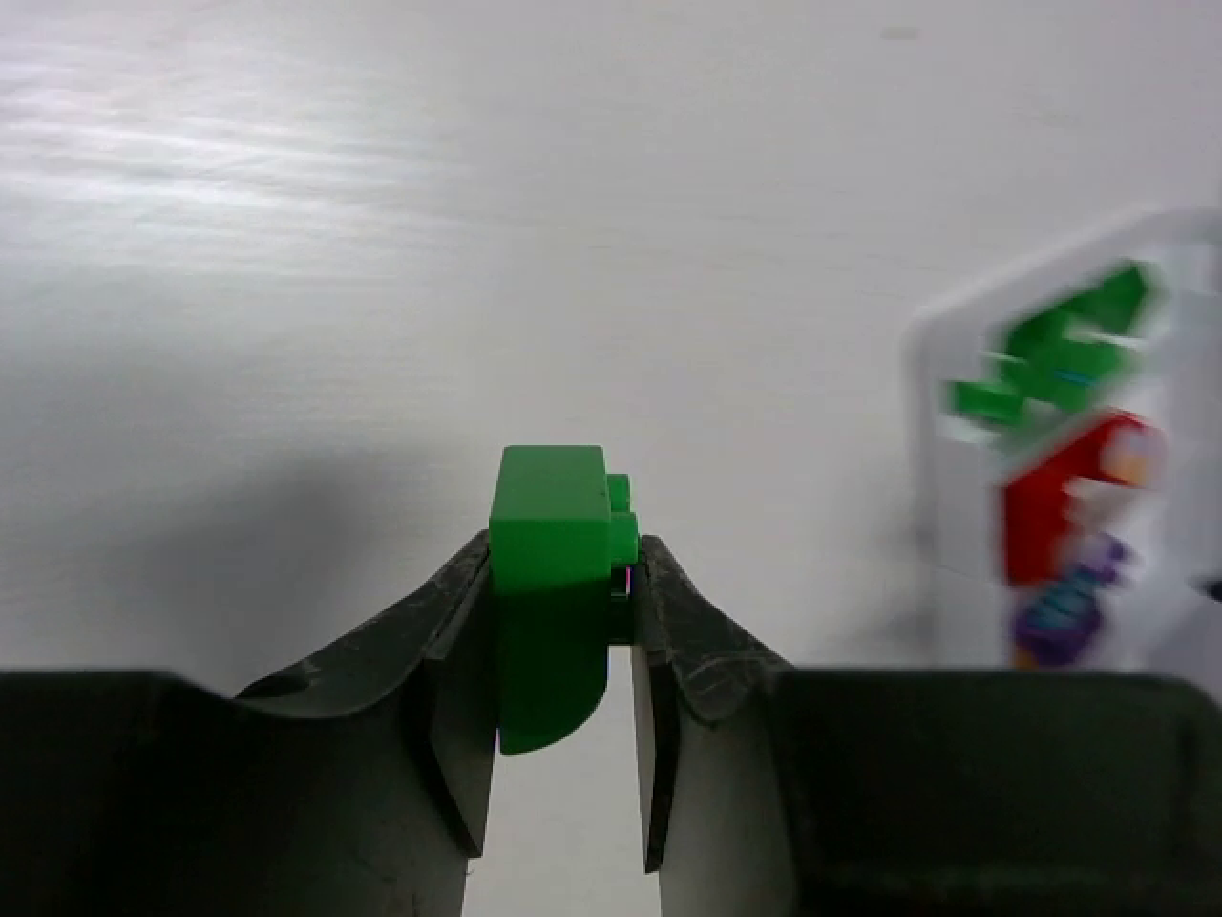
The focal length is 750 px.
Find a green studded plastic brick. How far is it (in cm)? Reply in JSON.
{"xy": [562, 526], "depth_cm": 12.0}
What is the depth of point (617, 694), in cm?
30.4
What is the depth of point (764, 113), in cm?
28.5
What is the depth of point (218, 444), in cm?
20.5
